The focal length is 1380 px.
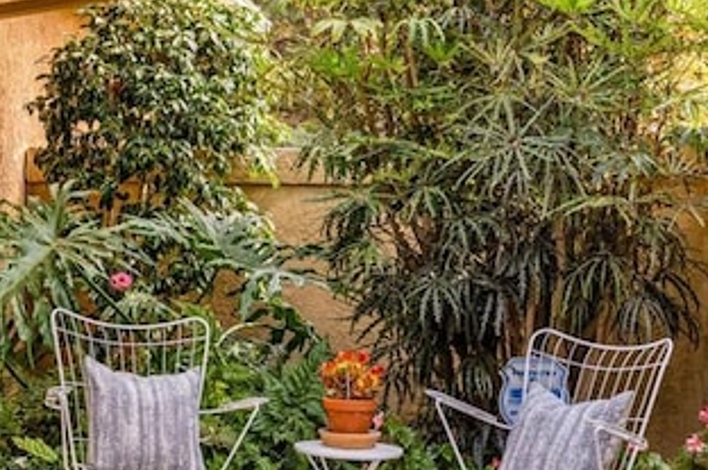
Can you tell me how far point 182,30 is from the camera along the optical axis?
8.13m

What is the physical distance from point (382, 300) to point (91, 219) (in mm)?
1644

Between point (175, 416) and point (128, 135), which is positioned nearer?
point (175, 416)

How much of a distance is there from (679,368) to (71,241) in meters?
3.23

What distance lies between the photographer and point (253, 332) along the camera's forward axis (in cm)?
783

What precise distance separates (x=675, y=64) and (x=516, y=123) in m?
0.85

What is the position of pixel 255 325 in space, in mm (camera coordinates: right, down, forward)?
(-526, 484, 7336)

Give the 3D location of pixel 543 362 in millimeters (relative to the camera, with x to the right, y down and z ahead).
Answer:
(838, 566, 6262)

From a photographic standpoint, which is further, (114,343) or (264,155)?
(264,155)

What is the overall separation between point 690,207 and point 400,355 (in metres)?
1.54

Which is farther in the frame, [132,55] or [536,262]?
[132,55]

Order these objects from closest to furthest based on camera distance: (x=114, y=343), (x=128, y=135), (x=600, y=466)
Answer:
(x=600, y=466) < (x=114, y=343) < (x=128, y=135)

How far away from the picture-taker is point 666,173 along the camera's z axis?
6.54 metres

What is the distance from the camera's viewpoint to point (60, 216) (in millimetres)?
6844

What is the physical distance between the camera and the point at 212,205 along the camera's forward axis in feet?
25.6

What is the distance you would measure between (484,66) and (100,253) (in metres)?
2.05

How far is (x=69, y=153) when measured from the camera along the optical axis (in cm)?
806

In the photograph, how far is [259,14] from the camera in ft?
28.3

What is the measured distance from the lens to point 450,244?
21.0ft

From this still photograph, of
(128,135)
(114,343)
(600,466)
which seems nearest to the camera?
(600,466)

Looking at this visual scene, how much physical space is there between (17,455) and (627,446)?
299cm

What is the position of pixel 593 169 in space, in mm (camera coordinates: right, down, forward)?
(1047, -290, 6216)

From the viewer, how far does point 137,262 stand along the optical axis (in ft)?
23.4
